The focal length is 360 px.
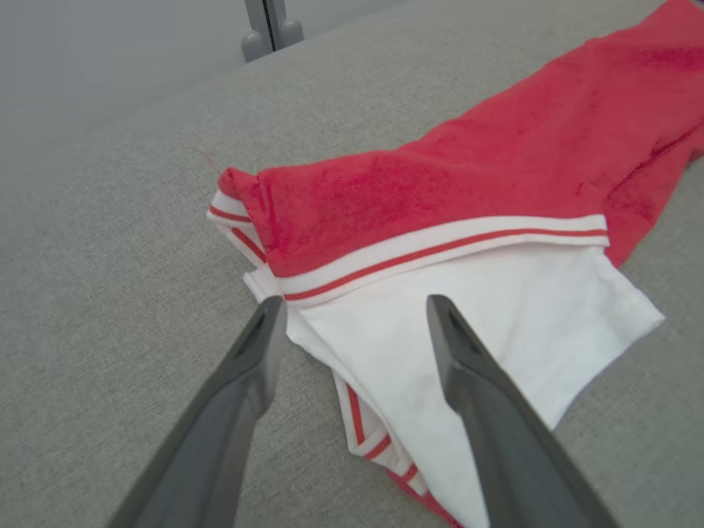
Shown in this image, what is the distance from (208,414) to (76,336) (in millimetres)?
165

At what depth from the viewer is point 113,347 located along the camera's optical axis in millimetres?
180

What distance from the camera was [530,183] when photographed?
0.189 m

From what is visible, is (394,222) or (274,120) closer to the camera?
(394,222)

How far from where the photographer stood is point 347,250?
167 millimetres

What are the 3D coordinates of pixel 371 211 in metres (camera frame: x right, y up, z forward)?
(0.009, 0.024, 0.169)

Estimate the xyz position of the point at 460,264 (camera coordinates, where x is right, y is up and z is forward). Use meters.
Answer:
(0.052, -0.001, 0.172)

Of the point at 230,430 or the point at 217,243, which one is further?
the point at 217,243

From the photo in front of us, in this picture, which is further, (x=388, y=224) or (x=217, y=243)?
(x=217, y=243)

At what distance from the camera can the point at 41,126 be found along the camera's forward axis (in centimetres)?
52.0

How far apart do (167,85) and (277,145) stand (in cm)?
45.2

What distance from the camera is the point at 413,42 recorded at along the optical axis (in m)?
0.319

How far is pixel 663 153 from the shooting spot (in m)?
0.211

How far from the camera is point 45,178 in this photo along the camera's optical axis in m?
0.261

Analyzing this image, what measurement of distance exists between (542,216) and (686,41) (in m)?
0.227

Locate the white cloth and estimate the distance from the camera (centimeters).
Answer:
[532,319], 16.4 centimeters

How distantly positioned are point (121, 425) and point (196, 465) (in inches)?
5.25

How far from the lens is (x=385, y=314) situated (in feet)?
0.530
